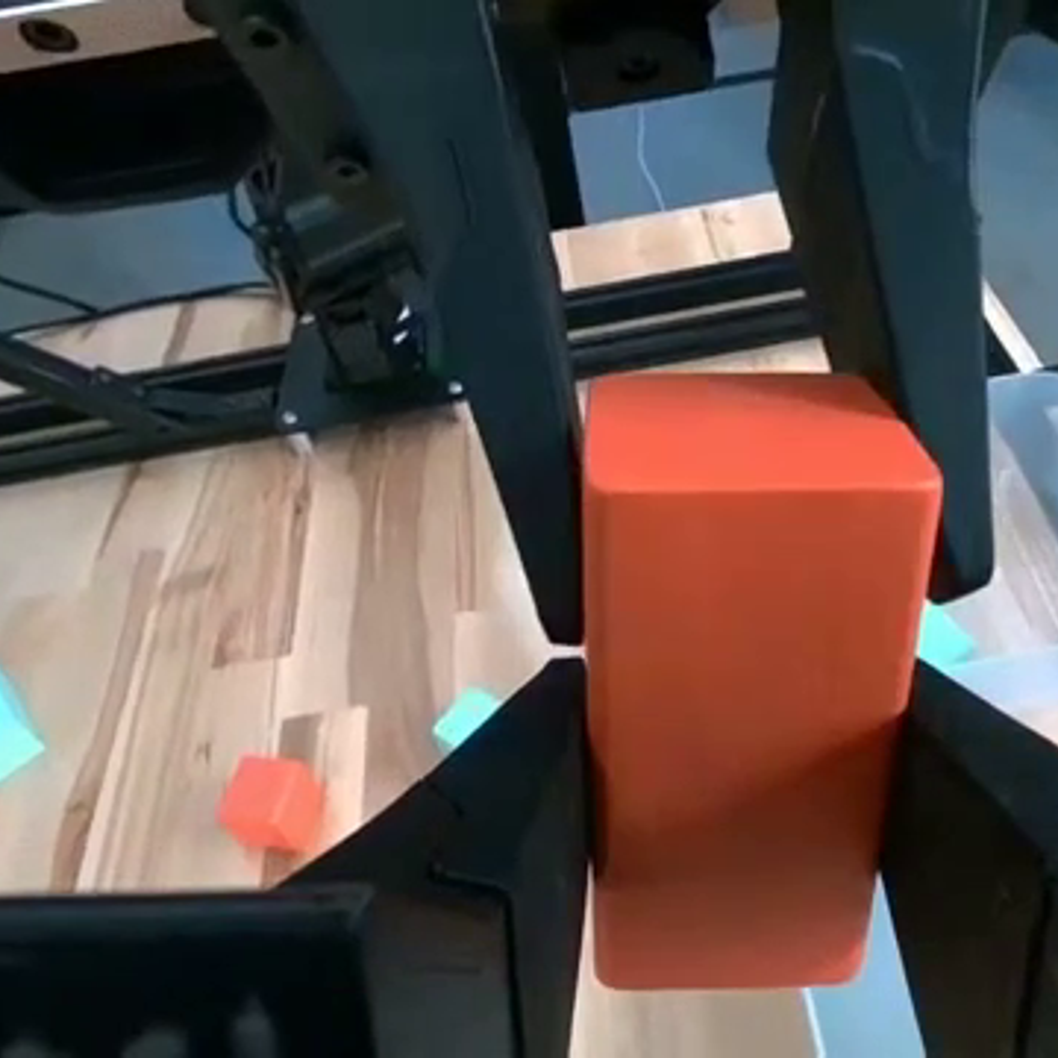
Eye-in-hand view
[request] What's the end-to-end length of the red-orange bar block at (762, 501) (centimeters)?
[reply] 7
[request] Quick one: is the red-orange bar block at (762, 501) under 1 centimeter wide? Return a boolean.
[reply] false
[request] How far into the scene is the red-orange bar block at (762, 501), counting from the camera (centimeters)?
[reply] 8
